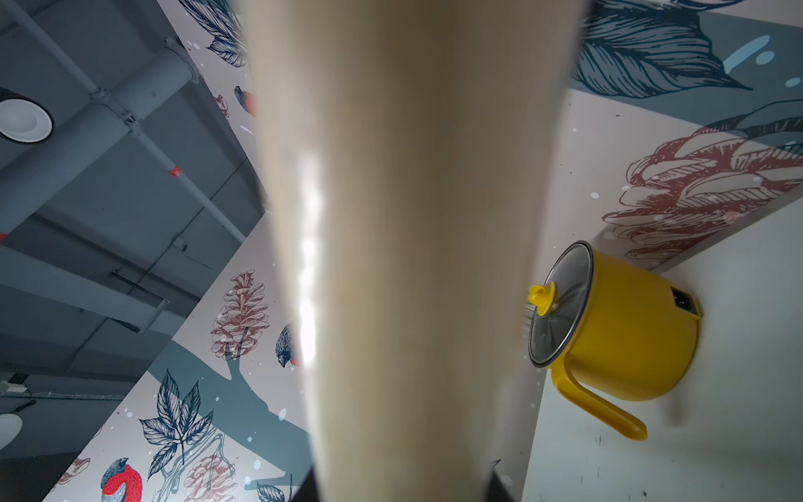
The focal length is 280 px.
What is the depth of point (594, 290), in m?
0.32
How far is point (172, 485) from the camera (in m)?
0.65
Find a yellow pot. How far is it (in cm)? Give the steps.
Location: (615, 319)
Endpoints: (568, 399), (643, 269)
Size in the image = sqrt((643 - 568)**2 + (399 - 269)**2) = 150 px
Real size ~ 17.1 cm
Distance from the camera = focal length * real size / size in the image = 280 * 17.1 / 150 = 31.9 cm
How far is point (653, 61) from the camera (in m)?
0.27
